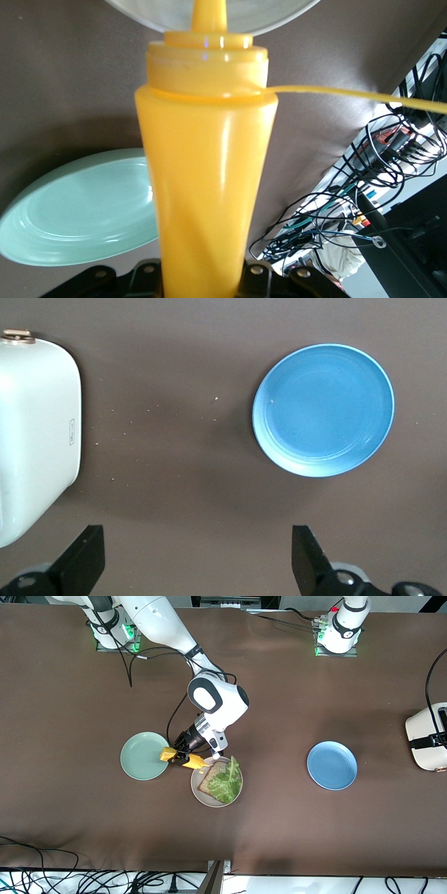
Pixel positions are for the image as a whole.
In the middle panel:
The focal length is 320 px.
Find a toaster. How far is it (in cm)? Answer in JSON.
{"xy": [19, 432], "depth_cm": 32.3}
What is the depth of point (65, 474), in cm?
44.6
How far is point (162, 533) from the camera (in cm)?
54.5
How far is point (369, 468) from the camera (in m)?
0.503
